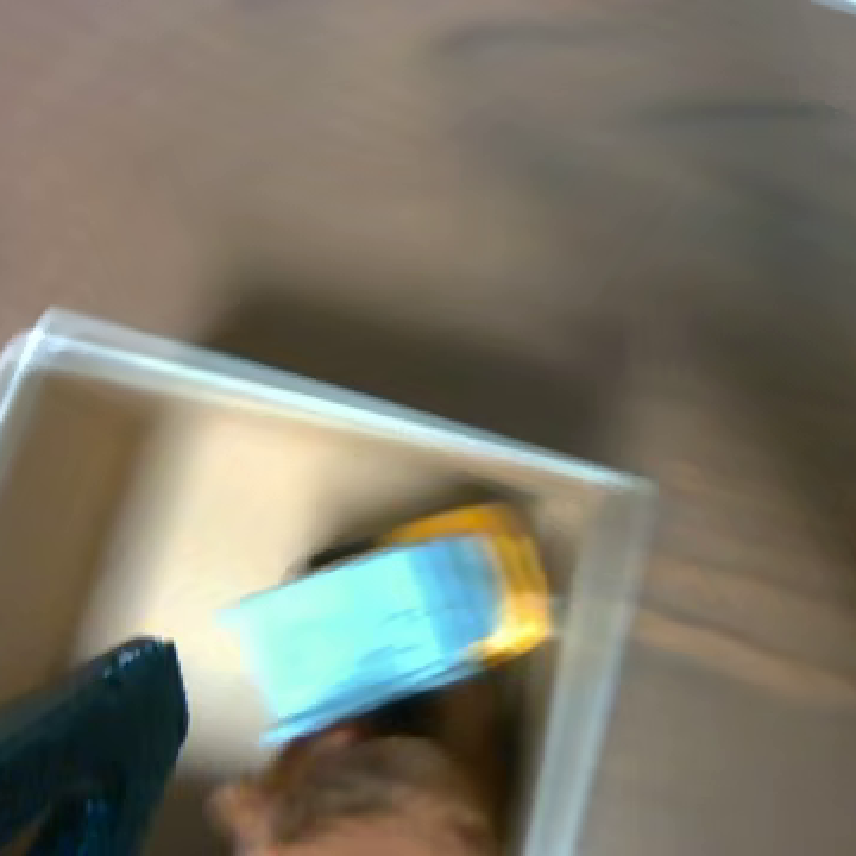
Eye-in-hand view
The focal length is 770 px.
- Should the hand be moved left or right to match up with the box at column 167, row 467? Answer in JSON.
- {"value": "left"}
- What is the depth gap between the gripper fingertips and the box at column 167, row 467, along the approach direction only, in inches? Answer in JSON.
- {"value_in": 8.4}
